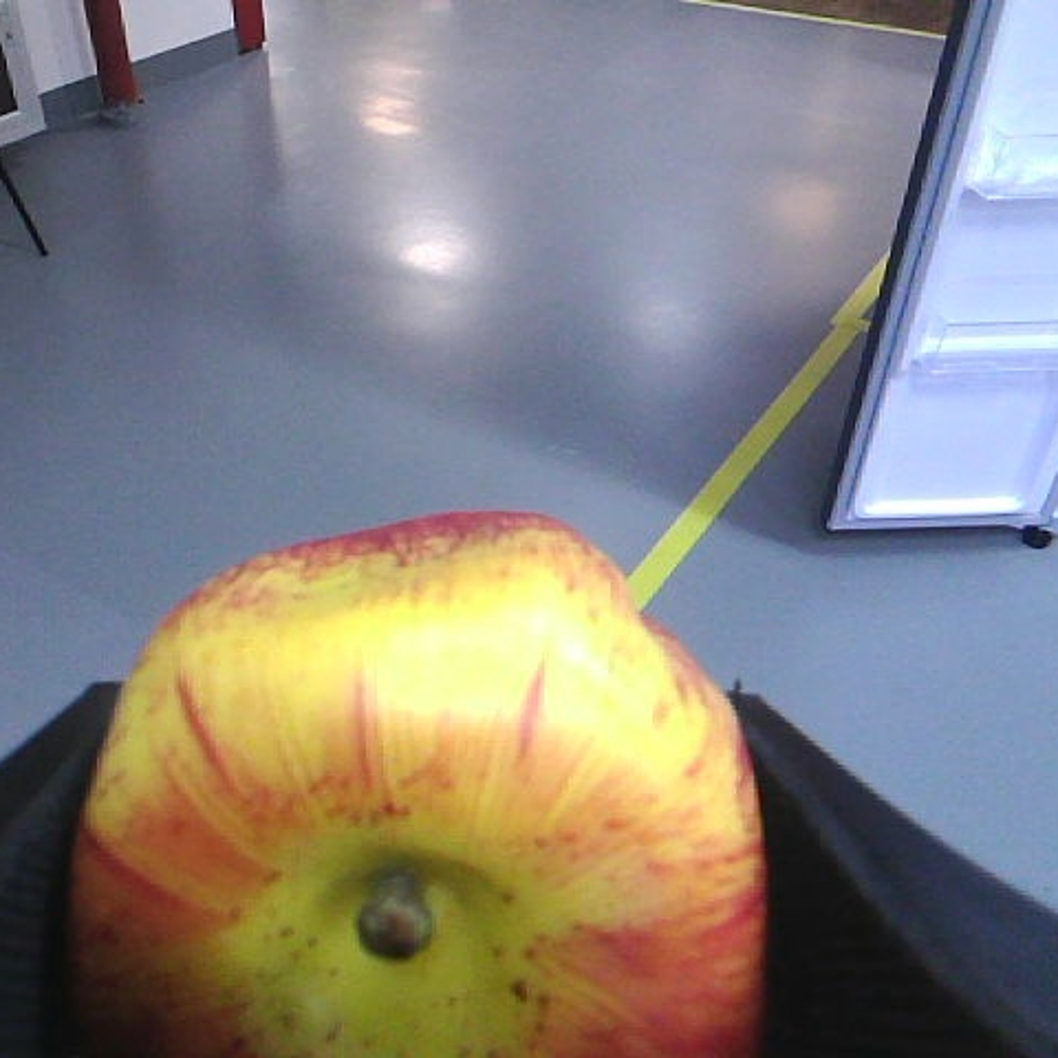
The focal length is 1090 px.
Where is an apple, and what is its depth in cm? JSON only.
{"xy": [419, 805], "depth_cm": 8.8}
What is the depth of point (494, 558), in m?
0.097
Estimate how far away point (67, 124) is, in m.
3.635
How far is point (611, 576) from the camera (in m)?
0.103
